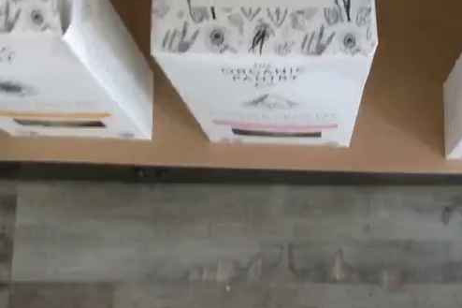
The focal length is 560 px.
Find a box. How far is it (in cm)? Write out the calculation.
Position in the image: (267, 69)
Edges: (165, 71), (368, 71)
Span in pixels = 368 − 165 = 203 px
True span ≈ 11.8 cm
Depth = focal length × true span ÷ span in pixels = 560 × 11.8 ÷ 203 = 32.6 cm
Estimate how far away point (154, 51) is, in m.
0.305
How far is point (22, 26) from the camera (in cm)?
30.2
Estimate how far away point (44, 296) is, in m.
0.537
